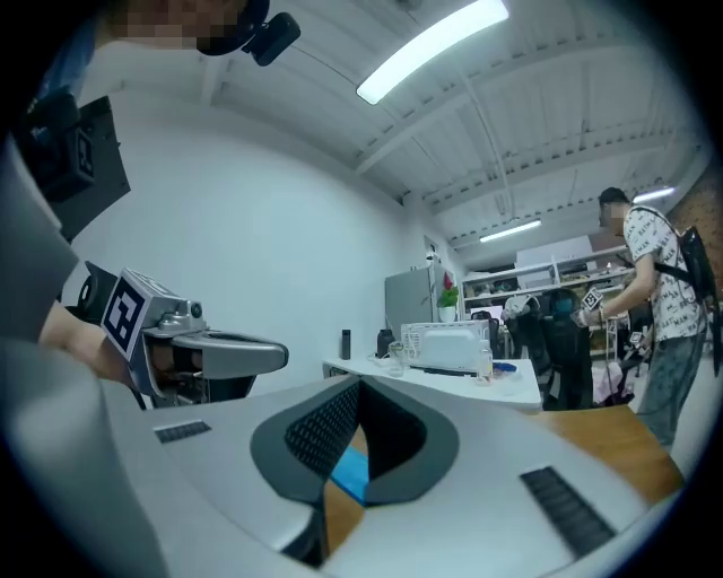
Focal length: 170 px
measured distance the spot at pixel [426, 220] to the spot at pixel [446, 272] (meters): 1.11
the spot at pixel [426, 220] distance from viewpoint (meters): 2.22
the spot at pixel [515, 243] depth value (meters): 2.78
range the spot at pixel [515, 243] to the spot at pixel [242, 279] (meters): 4.47
